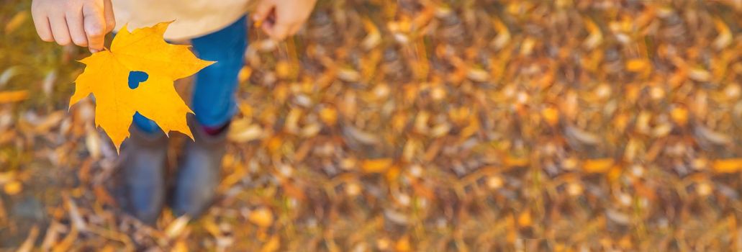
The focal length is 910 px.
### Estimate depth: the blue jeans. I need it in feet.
4.5 feet

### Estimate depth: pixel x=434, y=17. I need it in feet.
6.3 feet

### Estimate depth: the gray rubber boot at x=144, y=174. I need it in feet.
5.3 feet

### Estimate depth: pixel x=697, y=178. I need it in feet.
6.0 feet

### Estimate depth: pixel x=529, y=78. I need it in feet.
6.2 feet

